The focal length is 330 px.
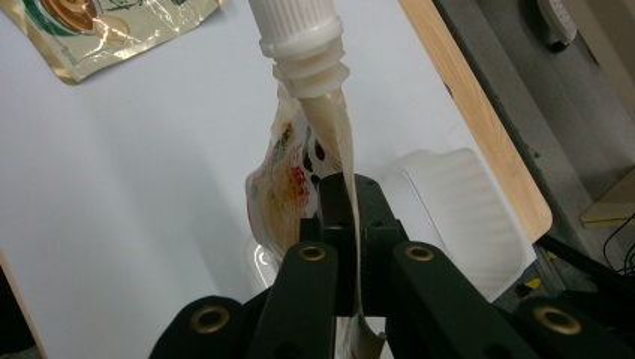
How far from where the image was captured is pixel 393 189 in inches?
14.68

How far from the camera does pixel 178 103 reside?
31.6 cm

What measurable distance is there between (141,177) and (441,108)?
361 mm

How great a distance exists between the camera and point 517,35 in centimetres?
150.2

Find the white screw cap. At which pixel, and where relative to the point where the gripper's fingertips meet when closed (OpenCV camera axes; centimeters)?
(295, 23), offset (-1.4, -4.4, -3.5)

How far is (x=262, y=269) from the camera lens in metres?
0.30

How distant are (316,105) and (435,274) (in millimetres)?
52

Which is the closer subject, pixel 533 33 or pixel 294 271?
pixel 294 271

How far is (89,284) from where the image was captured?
0.845 feet

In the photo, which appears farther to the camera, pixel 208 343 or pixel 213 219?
pixel 213 219

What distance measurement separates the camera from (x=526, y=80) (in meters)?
1.45

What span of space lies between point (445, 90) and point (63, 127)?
1.413ft

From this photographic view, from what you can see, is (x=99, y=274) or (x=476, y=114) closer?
(x=99, y=274)

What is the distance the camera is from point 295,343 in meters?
0.05

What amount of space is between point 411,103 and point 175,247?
0.32m

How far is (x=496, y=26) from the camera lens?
57.90 inches

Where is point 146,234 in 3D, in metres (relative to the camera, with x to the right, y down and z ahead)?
(-0.147, 0.048, 0.280)

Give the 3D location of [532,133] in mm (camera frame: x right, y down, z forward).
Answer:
(922, -194, 1382)
